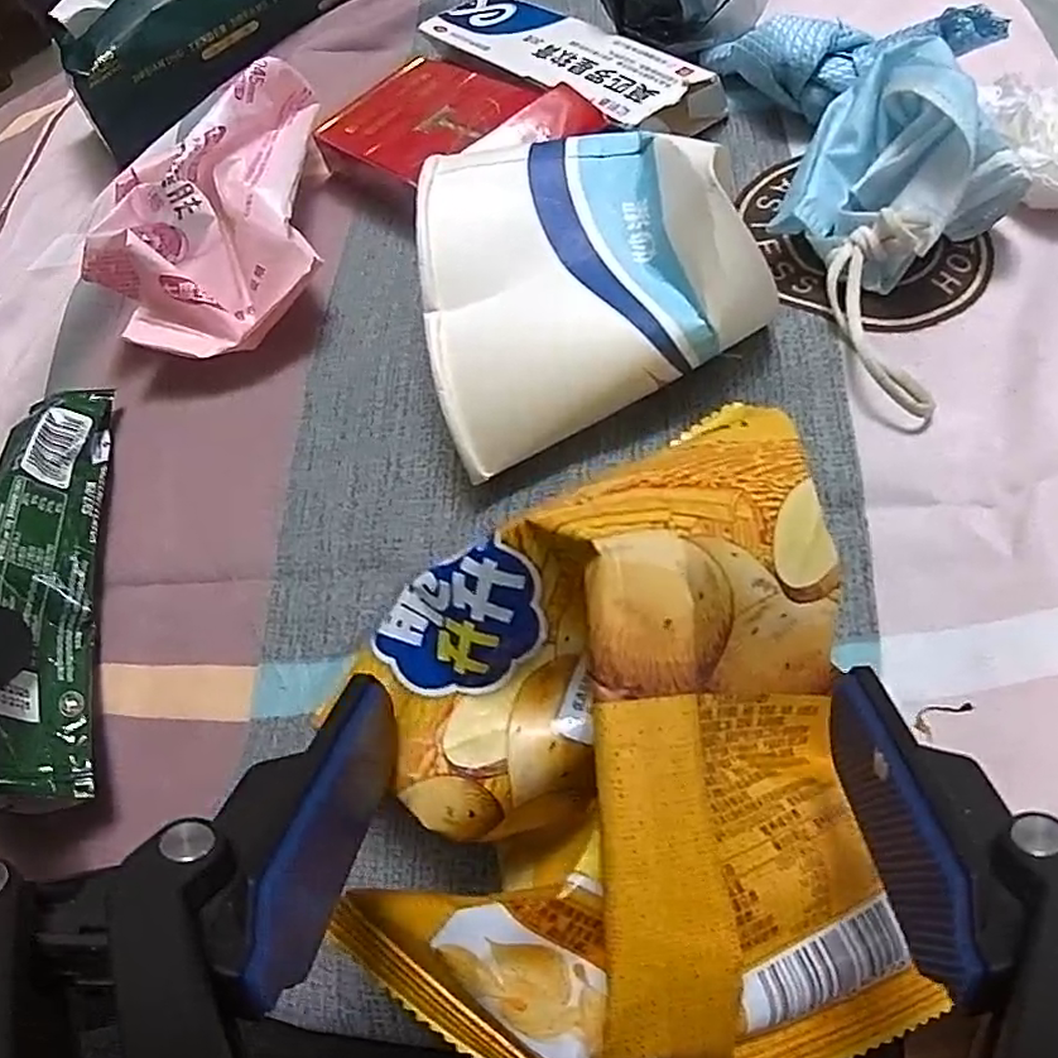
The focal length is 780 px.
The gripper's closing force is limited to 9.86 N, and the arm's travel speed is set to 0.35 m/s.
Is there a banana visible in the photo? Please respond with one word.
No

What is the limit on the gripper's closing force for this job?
9.86 N

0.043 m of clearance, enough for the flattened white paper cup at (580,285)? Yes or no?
No

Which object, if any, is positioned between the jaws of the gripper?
A yellow snack packet

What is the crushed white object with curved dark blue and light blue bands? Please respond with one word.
Cup

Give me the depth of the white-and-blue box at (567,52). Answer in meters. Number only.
0.26

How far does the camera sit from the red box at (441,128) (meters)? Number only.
0.24

